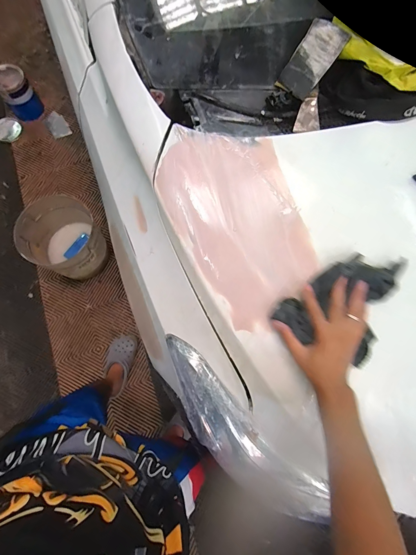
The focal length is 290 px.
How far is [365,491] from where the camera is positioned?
0.34 meters

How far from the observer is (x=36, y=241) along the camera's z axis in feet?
4.37

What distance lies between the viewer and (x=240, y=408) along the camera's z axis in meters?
0.54

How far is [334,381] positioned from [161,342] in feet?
1.12

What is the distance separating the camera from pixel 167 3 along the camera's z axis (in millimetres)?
504

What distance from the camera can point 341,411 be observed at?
1.314 ft

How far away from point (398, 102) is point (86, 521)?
2.394 ft

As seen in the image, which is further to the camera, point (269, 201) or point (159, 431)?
point (159, 431)

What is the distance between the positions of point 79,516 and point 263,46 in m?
0.74

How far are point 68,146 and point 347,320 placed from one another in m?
1.75

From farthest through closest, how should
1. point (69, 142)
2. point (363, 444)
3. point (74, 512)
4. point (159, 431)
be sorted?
point (69, 142)
point (159, 431)
point (363, 444)
point (74, 512)

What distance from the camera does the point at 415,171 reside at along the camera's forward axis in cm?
50.5

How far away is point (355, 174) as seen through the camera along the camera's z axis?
0.51m

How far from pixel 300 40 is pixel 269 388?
0.63m

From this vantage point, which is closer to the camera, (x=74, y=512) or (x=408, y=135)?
(x=74, y=512)

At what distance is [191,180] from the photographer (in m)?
0.50

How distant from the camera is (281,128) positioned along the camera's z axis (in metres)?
0.54

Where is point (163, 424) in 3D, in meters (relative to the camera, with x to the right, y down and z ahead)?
(-0.193, 0.642, 1.255)

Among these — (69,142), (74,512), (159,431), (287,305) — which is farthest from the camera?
(69,142)

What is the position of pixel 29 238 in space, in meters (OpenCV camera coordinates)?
(-0.805, -0.174, 1.296)

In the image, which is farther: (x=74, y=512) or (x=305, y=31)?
(x=305, y=31)

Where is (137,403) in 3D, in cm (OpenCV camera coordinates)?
(-31.5, 56.9, 129.5)

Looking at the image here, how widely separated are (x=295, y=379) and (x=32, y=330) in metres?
1.32
